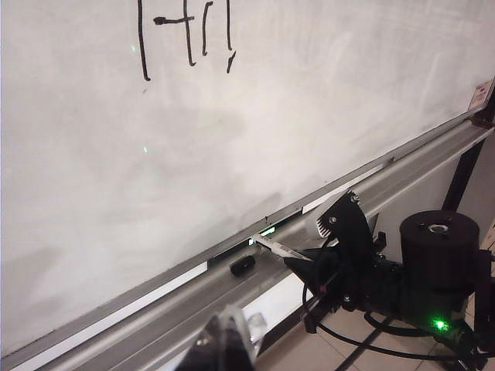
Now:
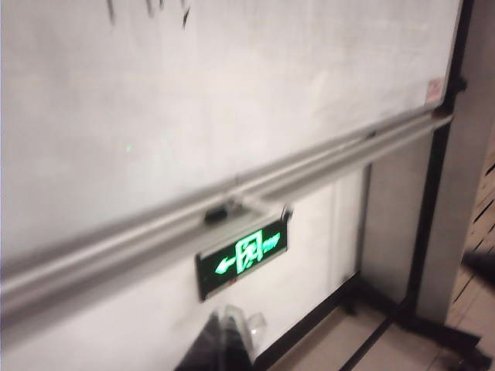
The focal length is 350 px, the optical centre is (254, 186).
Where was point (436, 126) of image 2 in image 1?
[477, 139]
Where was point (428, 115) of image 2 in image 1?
[468, 122]
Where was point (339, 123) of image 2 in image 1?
[379, 144]
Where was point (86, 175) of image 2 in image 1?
[107, 246]
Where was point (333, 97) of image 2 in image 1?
[378, 119]
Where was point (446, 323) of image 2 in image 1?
hidden
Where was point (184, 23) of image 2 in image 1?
[229, 65]
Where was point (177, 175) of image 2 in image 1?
[205, 227]
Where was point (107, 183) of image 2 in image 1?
[130, 250]
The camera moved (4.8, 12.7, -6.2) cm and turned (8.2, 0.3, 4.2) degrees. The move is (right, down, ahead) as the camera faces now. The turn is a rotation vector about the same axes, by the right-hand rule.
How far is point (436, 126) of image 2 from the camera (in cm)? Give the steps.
Same point in image 1: (477, 139)
Lens distortion: small
Without the rotation = (477, 139) rotated by (-8.2, -0.3, -4.2) degrees = (470, 174)
Parallax in y = 174 - 126 = 48 px
Pixels from centre = 174 - 186 = -12 px
Depth = (focal length · move down - pixels from centre · move ahead) / parallax = (350 · 12.7 - (-12) · (-6.2)) / 48 = (4445 - 74.4) / 48 = 4370.6 / 48 = 91.1 cm
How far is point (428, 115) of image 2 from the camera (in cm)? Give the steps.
Same point in image 1: (468, 122)
Lens distortion: small
Without the rotation = (468, 122) rotated by (-8.2, -0.3, -4.2) degrees = (458, 158)
Parallax in y = 158 - 115 = 43 px
Pixels from centre = 158 - 186 = -28 px
Depth = (focal length · move down - pixels from centre · move ahead) / parallax = (350 · 12.7 - (-28) · (-6.2)) / 43 = (4445 - 173.6) / 43 = 4271.4 / 43 = 99.3 cm
